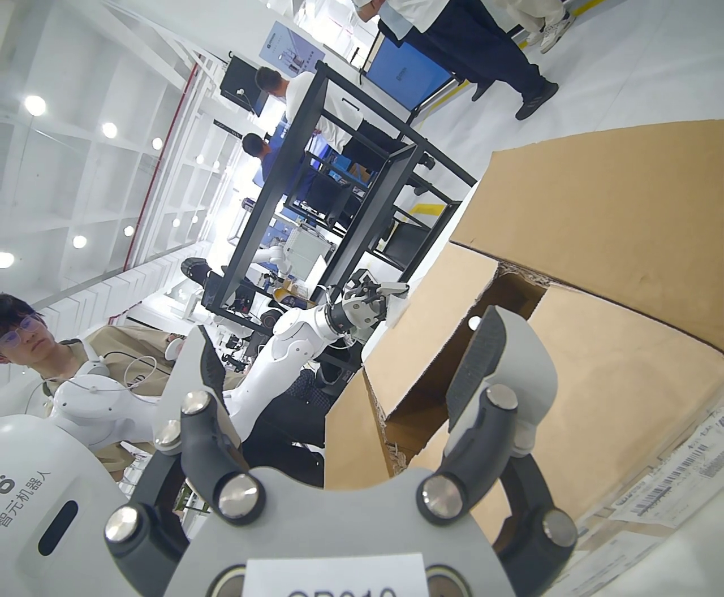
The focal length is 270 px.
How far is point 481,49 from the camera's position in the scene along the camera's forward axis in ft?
4.024

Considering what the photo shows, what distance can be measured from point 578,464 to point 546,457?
1.8 cm

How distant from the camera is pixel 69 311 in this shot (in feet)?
11.564

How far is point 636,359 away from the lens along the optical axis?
0.138 meters

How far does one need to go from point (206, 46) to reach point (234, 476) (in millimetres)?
4579

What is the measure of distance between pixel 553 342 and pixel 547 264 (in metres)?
0.069

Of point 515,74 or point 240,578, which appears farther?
point 515,74

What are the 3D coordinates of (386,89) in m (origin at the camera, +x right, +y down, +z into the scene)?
(0.366, -2.483, 3.073)

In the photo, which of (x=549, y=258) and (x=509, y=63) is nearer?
(x=549, y=258)

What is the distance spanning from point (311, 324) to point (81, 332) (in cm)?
508.5

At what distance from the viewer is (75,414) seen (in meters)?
0.446

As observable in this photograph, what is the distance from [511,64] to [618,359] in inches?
68.65

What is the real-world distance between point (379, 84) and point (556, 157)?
3696 millimetres

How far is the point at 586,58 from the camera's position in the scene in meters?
1.134

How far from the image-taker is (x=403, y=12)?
3.833 feet

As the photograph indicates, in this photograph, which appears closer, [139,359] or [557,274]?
[557,274]

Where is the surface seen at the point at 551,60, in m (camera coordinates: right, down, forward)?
(1.091, -1.346, 1.366)

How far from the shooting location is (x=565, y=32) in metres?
1.351

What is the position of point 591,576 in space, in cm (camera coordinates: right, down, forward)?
(17.8, 20.6, 18.3)

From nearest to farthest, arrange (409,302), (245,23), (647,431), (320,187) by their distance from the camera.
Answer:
(647,431), (409,302), (320,187), (245,23)

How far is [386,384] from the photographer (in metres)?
0.353

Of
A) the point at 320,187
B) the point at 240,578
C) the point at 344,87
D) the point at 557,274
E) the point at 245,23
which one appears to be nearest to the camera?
the point at 240,578

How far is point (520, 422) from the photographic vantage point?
78 mm
